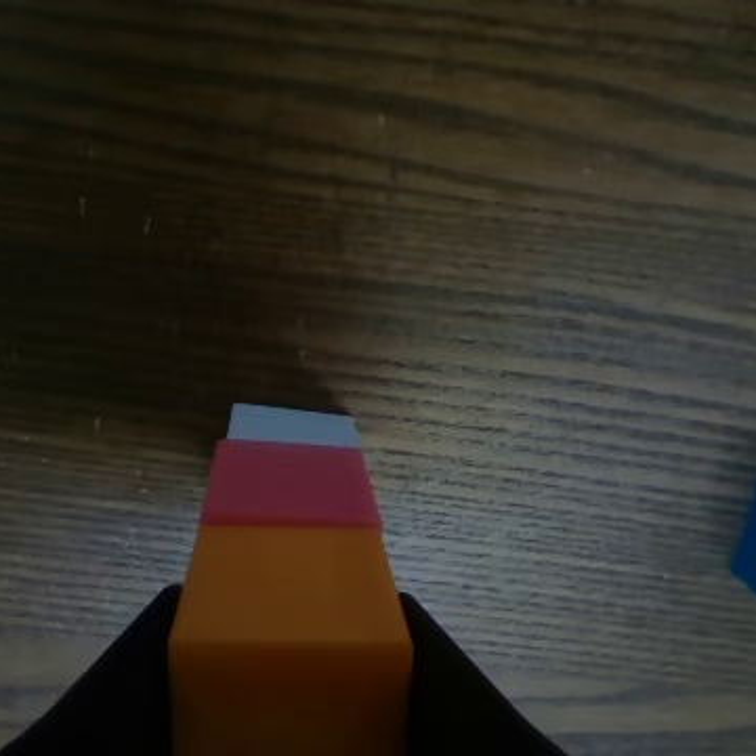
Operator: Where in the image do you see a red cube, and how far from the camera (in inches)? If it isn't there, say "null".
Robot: (290, 486), 4 in
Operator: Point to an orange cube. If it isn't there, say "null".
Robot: (290, 599)
